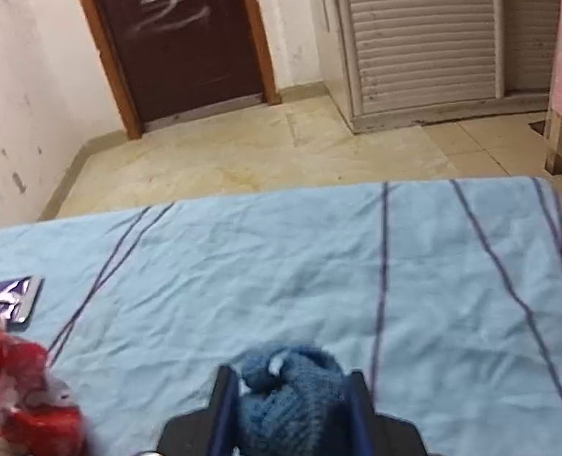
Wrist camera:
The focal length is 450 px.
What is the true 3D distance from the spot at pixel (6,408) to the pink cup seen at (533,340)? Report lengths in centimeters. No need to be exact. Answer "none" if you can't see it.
none
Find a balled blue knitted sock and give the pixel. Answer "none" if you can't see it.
(293,419)
